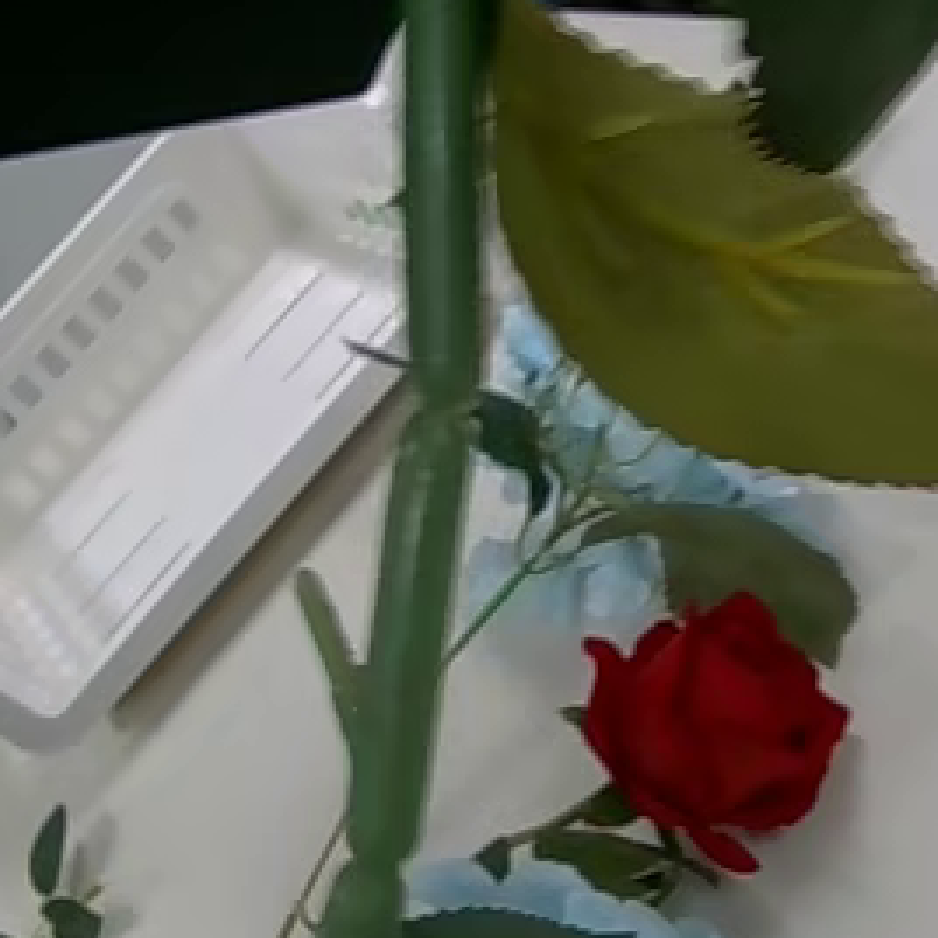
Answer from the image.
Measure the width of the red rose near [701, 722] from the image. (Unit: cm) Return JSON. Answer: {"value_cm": 7.3}
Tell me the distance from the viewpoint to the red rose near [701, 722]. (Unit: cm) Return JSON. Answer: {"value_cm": 41.5}
